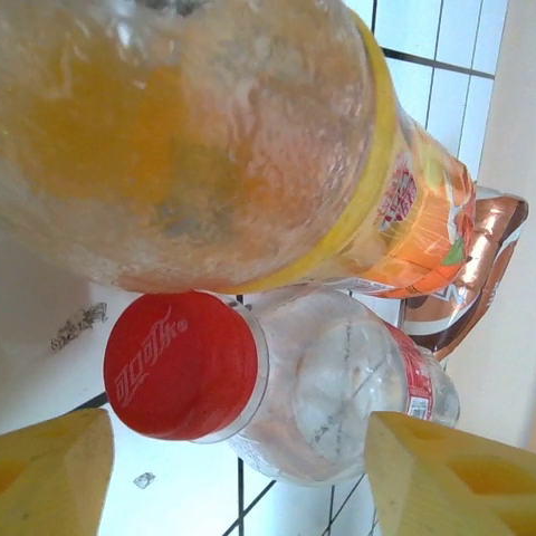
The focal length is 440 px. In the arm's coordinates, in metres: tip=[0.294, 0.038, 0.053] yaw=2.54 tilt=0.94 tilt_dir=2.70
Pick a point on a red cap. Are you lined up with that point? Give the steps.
Red cap: at (181, 364)
Where the gripper would land if lowered straight down: (107, 365)
Error right in the image ≈ -0.011 m, ignoring height (the point only appears right of the landing spot because of the viewpoint)
Error up in the image ≈ 0.020 m
Image right, in the arm's axes = (cos(yaw), sin(yaw)) = (cos(2.54), sin(2.54)) = (-0.824, 0.566)
Image up, in the arm's axes = (-sin(yaw), cos(yaw)) = (-0.566, -0.824)
Move = error right * image right + error up * image up = -0.011 * (-0.824, 0.566) + 0.020 * (-0.566, -0.824) = (-0.002, -0.023) m
Target = tip + move = (0.294, 0.038) + (-0.002, -0.023) = (0.292, 0.015) m
Distance to move = sqrt((-0.002)^2 + (-0.023)^2) = 0.023 m
Lined up (within 0.02 m)? 0.023 >= 0.02, so no
